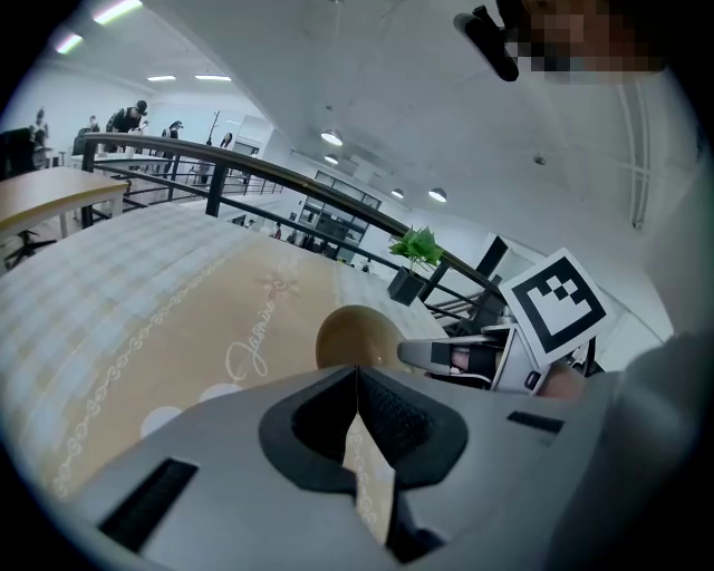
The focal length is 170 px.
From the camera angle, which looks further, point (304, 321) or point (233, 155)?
point (233, 155)

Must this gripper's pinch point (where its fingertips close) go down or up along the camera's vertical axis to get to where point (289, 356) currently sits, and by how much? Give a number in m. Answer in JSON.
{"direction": "down", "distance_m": 0.065}

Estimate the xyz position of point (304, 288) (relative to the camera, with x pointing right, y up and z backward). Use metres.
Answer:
(-0.136, -0.016, -0.428)

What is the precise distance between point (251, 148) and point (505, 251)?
25.259 feet

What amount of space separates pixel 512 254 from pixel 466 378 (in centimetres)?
588.2

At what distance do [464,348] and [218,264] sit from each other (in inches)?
18.60

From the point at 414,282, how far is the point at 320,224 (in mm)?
6627

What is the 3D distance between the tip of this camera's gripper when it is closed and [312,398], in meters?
0.052

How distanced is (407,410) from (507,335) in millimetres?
98

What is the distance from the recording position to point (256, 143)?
131.20 inches

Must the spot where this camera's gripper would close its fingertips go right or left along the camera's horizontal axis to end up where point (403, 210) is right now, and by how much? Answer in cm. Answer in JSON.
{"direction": "right", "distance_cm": 184.7}

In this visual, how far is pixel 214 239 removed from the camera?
0.402m

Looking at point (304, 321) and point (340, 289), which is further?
point (340, 289)

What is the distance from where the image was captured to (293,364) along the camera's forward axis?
0.775 feet

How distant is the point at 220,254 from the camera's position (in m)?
0.362

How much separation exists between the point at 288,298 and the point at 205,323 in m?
0.178

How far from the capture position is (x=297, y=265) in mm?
511

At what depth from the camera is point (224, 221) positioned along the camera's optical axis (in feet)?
1.719

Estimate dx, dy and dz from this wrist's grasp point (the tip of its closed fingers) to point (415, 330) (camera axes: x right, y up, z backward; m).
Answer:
(0.182, -0.103, -0.402)

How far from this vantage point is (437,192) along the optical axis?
4239mm

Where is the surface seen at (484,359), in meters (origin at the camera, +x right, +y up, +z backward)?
(0.102, -0.062, -0.108)

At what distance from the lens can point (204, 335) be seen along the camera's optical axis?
194 millimetres

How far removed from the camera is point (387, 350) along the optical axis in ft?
0.632

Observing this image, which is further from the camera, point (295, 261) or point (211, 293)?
point (295, 261)

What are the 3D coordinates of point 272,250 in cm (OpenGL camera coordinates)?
(-27.5, 10.5, -51.8)

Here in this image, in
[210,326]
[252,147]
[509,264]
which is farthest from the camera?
[509,264]

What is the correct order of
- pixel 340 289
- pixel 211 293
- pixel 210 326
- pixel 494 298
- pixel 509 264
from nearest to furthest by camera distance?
pixel 210 326 → pixel 211 293 → pixel 340 289 → pixel 494 298 → pixel 509 264
